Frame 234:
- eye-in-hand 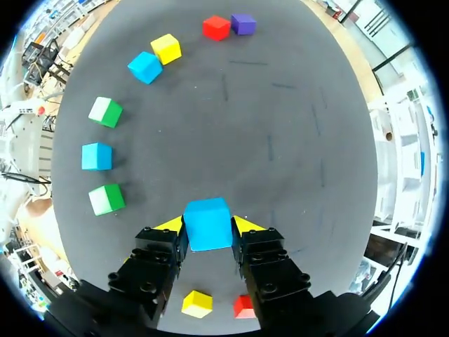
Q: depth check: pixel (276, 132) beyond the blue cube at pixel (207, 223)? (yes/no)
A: yes
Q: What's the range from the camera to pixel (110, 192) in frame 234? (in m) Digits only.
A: 0.135
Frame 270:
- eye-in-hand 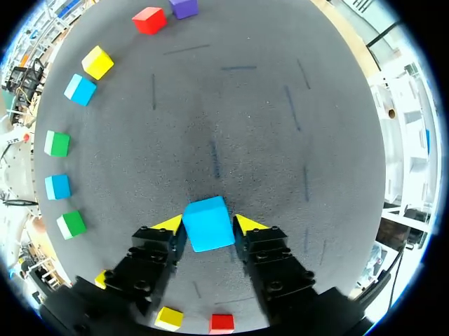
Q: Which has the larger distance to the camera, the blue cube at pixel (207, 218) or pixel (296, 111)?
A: pixel (296, 111)
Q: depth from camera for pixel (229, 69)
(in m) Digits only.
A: 0.122
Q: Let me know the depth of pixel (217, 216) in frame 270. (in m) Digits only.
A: 0.089
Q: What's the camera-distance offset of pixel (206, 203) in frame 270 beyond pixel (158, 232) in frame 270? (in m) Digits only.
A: 0.029
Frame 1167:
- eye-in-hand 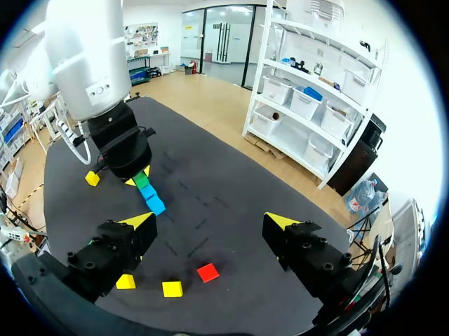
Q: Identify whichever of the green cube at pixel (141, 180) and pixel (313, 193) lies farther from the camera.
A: pixel (313, 193)
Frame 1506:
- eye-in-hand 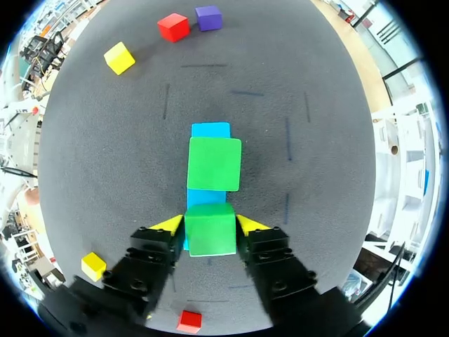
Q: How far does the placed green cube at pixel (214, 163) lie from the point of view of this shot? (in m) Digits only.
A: 0.083
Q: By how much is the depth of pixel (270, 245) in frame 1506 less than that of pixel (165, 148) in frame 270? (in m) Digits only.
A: 0.058
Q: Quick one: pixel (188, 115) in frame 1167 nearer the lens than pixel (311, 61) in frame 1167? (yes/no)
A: no
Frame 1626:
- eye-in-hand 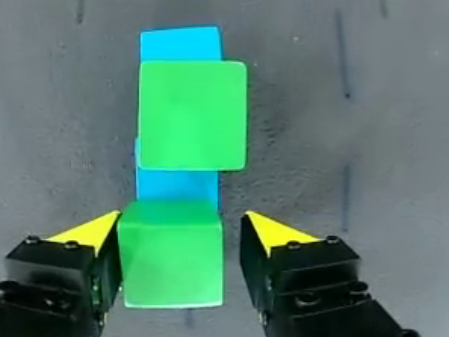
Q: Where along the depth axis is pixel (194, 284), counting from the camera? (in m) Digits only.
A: 0.092
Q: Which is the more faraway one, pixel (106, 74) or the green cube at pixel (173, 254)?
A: pixel (106, 74)
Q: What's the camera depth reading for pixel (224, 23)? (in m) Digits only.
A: 0.137
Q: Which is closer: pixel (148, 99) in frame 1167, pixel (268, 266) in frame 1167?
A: pixel (268, 266) in frame 1167
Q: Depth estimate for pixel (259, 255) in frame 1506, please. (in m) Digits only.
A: 0.062
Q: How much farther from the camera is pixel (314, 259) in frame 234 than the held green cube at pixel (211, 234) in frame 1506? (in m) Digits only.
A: 0.076
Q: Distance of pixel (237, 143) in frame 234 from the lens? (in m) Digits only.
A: 0.162
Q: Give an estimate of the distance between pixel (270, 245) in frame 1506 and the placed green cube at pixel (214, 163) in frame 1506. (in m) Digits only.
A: 0.055
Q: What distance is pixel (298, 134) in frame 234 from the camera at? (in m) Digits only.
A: 0.165
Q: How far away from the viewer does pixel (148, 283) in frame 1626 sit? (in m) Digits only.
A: 0.088
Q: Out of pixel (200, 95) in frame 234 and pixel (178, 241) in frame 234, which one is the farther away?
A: pixel (200, 95) in frame 234
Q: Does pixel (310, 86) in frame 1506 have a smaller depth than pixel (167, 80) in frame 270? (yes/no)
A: no
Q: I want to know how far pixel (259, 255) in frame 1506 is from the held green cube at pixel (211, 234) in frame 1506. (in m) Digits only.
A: 0.031
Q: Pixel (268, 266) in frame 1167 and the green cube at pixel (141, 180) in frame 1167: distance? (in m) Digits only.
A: 0.334
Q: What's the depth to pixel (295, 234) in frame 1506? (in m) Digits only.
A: 0.140
